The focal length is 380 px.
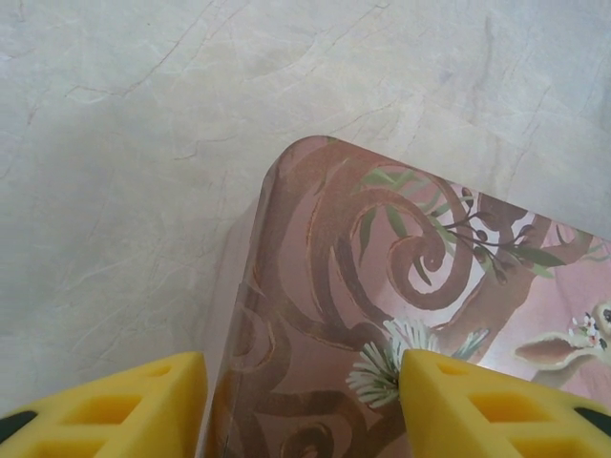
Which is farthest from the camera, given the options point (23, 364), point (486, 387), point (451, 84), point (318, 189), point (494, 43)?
point (494, 43)

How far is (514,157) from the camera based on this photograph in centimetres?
24.9

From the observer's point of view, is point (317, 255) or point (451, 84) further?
point (451, 84)

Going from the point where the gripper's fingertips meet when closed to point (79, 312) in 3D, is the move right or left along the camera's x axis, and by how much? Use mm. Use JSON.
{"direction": "left", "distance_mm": 86}

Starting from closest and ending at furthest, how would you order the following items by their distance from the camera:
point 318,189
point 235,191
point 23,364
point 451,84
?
point 318,189 < point 23,364 < point 235,191 < point 451,84

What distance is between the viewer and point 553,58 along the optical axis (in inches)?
11.35

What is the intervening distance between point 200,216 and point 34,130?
74 mm

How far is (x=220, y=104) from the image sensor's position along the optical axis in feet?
0.595

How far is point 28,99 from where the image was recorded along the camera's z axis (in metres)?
0.152

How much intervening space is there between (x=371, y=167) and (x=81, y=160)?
0.124 m

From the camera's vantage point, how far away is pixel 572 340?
0.114 metres

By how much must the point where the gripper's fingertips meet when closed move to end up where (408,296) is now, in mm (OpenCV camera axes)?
(27, -18, 2)

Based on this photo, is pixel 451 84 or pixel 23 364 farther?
pixel 451 84

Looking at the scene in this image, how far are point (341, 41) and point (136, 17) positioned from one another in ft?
0.359

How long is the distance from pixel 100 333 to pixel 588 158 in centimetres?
33.7

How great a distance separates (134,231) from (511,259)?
0.460 feet

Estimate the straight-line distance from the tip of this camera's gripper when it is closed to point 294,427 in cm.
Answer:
1.7

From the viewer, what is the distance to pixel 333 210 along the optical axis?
91mm

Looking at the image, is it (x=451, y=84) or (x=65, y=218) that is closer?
(x=65, y=218)

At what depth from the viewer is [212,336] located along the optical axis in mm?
159

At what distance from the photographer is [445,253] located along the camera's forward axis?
0.102 m

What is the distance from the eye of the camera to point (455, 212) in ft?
0.349

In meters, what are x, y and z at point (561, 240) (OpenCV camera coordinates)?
(0.086, 0.004, 0.121)

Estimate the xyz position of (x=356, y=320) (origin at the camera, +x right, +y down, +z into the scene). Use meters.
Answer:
(0.013, 0.021, 0.088)

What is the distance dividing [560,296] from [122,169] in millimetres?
170

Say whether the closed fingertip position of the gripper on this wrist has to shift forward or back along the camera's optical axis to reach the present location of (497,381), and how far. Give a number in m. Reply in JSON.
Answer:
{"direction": "back", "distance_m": 0.020}

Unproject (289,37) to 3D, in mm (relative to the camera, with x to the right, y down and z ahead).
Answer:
(-6, -105, 204)
